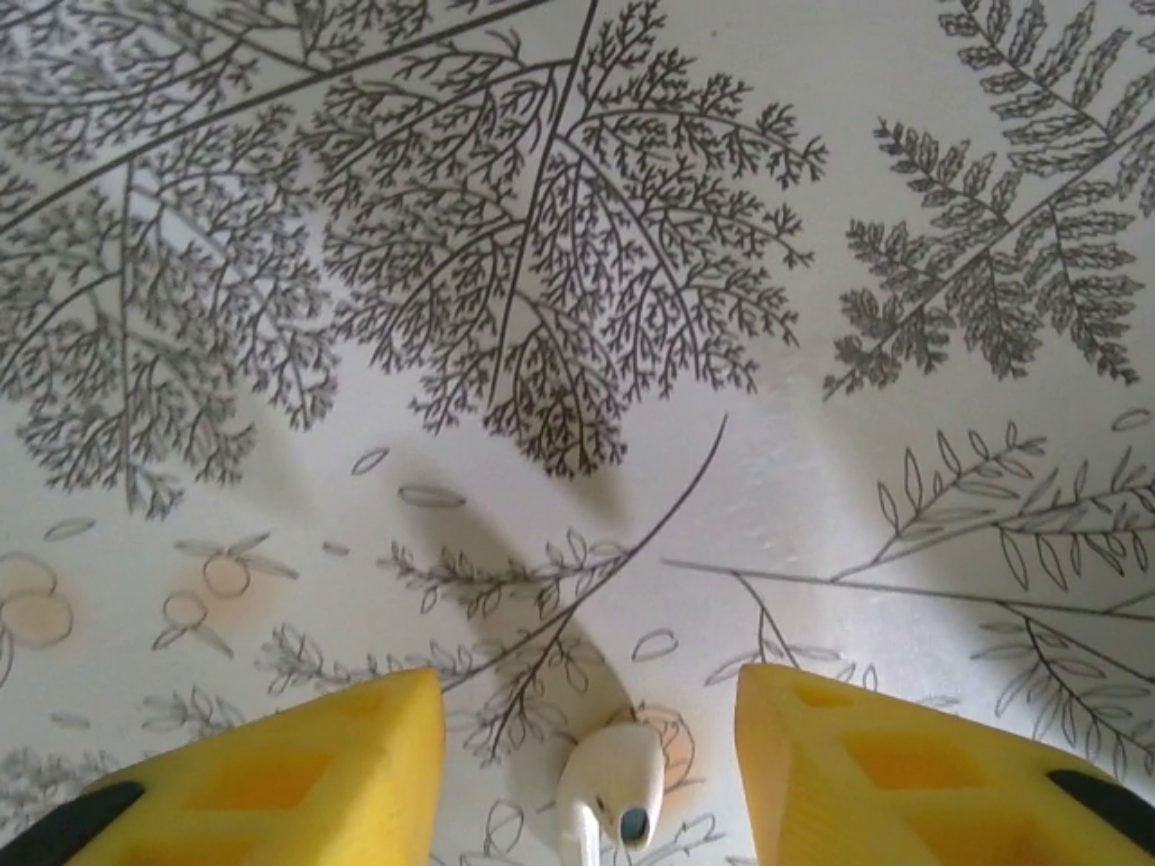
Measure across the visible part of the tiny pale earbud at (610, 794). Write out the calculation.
True size ≈ 1.7 cm
Endpoints: (558, 794), (663, 794)
Size in pixels = 663 − 558 = 105 px
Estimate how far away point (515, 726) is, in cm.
10.7
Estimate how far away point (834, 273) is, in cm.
8.9
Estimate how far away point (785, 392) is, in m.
0.093
